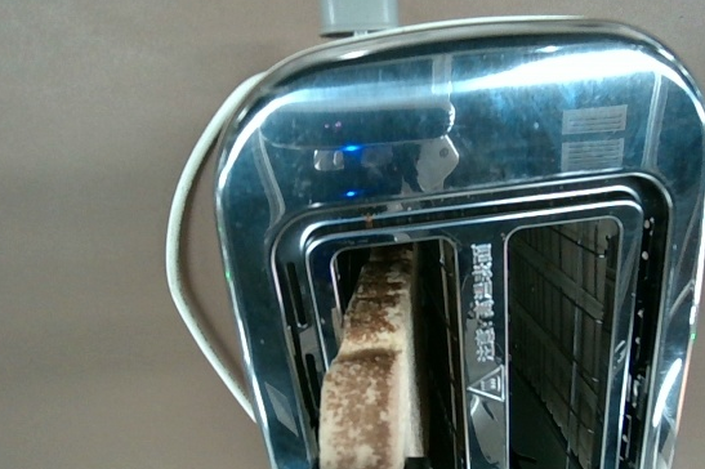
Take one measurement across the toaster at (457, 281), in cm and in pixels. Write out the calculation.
Physical span: about 15.5 cm
Edge pixels: (222, 252), (696, 311)
Span in pixels = sqrt((696 - 222)^2 + (311 - 252)^2) = 478 px
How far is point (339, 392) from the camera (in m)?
0.132
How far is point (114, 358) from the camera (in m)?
0.342
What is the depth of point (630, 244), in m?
0.156
